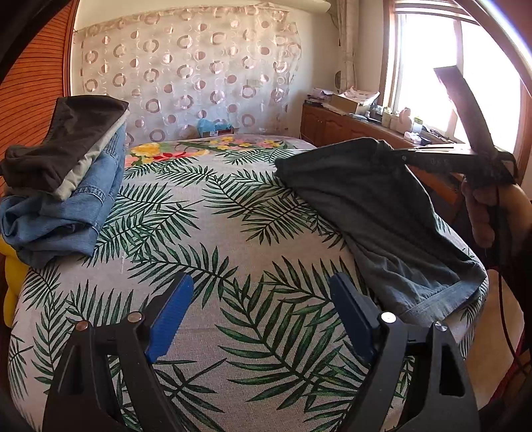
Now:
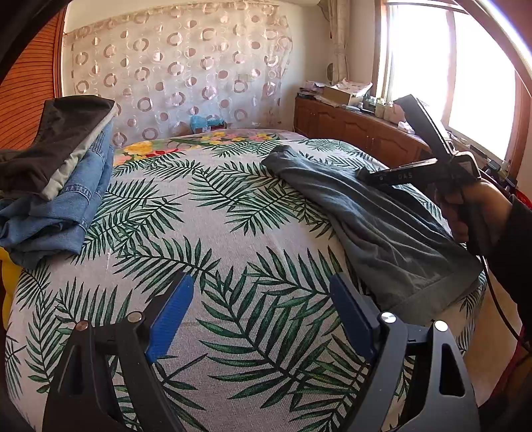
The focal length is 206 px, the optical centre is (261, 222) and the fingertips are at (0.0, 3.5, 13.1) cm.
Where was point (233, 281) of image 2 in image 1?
[251, 289]
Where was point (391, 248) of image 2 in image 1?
[398, 260]
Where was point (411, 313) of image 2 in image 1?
[416, 321]
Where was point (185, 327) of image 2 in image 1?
[204, 333]
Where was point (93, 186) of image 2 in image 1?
[107, 189]
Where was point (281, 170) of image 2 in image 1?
[294, 180]
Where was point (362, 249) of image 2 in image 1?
[371, 260]
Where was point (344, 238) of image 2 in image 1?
[355, 249]
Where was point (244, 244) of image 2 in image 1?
[260, 253]
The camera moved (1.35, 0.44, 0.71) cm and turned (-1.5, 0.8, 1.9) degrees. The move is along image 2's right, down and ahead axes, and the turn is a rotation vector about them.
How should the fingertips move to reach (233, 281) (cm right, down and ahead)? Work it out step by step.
Same point in image 1: (251, 289)
Lens distortion: small
With the camera's turn undone = (251, 289) rotated by (1.5, -0.8, -1.9) degrees = (250, 283)
Shift in x = 250 - 233 = 17 px
Pixels from centre = 250 - 261 = -11 px
Depth = (focal length × move right - pixels from centre × move ahead) / shift = (206 × 1.35 - (-11) × 0.71) / 17 = (278.1 - (-7.81)) / 17 = 285.91 / 17 = 16.8 cm
Right of the camera ≈ -2.3 cm
Down from the camera ≈ 5.0 cm
Offset = (right, down, depth) - fingertips = (-2.3, 5.0, 16.8) - (0.0, 3.5, 13.1) = (-2.3, 1.5, 3.7) cm
Is that point where the fingertips would close? no
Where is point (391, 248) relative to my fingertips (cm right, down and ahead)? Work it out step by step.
Same point in image 1: (398, 260)
Lens distortion: too large to triangulate
Depth ≈ 16.7 cm
Right of the camera ≈ 12.5 cm
Down from the camera ≈ 2.4 cm
Offset = (right, down, depth) - fingertips = (12.5, 2.4, 16.7) - (0.0, 3.5, 13.1) = (12.5, -1.1, 3.6) cm
Is that point where the fingertips would close? no
